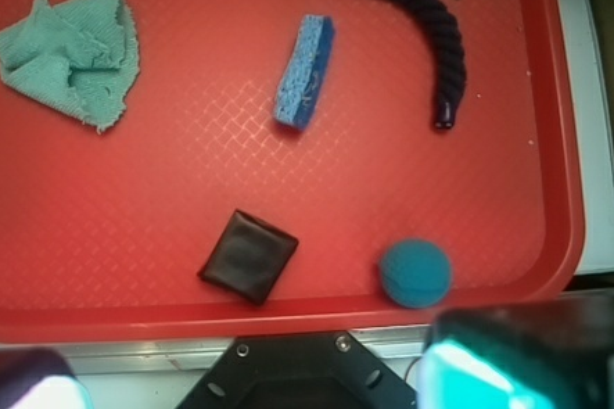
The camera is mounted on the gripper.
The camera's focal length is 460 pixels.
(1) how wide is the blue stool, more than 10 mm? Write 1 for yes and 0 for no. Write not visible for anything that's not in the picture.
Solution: not visible
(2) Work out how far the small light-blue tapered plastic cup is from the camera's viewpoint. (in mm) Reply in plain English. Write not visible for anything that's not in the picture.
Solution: not visible
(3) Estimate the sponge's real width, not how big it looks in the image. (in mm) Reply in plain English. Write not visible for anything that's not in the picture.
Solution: Around 22 mm, I'd say.
